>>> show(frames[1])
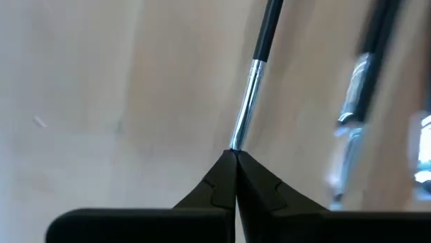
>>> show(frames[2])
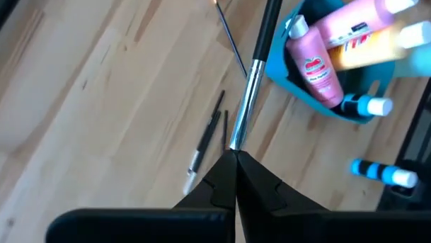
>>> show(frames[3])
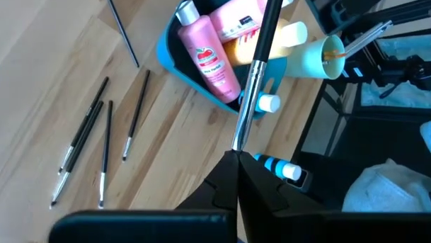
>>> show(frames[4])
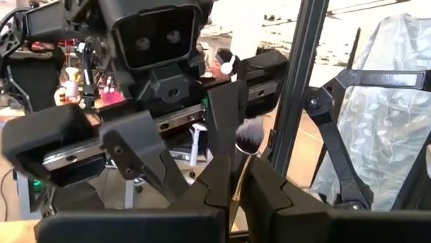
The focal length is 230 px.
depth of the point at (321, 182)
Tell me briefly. 2.316 m from the camera.
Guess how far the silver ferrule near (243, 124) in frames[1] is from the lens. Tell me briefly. About 0.114 m from the camera.
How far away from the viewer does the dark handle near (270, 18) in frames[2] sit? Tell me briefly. Around 0.105 m.
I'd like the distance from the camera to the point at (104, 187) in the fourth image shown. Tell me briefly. Approximately 1.730 m.
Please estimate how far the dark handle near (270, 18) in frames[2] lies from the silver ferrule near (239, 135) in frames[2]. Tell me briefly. About 0.056 m, straight-line.
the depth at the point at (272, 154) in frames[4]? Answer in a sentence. It's roughly 0.421 m from the lens.
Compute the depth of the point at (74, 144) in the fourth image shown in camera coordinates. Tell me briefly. Around 0.139 m.
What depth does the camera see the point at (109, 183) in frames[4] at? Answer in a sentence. The camera is 1.816 m from the point at (109, 183) in frames[4].
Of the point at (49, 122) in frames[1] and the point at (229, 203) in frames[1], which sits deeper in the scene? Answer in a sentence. The point at (49, 122) in frames[1] is deeper.
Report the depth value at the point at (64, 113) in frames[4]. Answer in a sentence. That's 0.131 m.
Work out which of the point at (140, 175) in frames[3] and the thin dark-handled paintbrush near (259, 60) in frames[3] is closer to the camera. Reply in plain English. The thin dark-handled paintbrush near (259, 60) in frames[3], by the look of it.
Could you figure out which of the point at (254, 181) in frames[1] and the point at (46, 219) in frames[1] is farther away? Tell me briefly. The point at (46, 219) in frames[1].
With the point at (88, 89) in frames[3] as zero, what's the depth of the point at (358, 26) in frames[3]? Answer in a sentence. It's 0.292 m farther away.
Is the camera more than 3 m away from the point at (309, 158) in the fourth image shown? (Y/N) Y
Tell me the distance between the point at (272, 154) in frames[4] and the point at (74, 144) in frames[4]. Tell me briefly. About 0.344 m apart.
